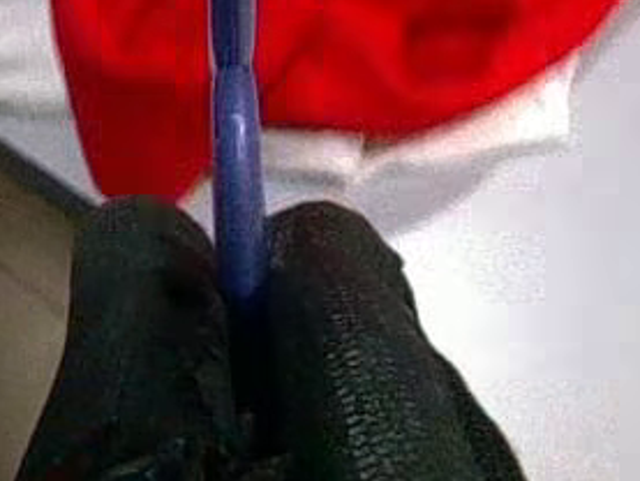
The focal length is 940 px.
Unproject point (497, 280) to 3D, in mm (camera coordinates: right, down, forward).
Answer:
(42, 10, 241)

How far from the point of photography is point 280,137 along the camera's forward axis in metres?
0.262

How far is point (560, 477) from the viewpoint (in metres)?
0.208

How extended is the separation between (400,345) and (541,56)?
218 mm

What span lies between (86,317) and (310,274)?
0.019 meters

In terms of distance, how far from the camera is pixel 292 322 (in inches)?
3.01

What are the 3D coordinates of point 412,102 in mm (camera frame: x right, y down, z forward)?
(23, -36, 252)

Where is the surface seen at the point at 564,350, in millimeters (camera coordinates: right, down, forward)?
(55, 25, 229)

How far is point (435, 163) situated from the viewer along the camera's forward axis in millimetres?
266

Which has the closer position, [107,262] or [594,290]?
[107,262]

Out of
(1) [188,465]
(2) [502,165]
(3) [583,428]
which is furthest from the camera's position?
(2) [502,165]

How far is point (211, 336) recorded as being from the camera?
0.072 metres

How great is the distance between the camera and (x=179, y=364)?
6.6 cm

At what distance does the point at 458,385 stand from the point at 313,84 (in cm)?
18.5

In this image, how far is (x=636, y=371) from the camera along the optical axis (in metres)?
0.227

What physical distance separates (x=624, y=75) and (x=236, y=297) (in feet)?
0.784

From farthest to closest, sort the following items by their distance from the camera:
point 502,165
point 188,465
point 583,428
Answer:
point 502,165 → point 583,428 → point 188,465

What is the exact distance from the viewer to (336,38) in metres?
0.251

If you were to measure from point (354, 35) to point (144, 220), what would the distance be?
0.177 meters

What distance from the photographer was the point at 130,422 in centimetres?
6.0

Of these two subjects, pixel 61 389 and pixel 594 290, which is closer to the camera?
pixel 61 389

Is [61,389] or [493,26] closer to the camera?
[61,389]
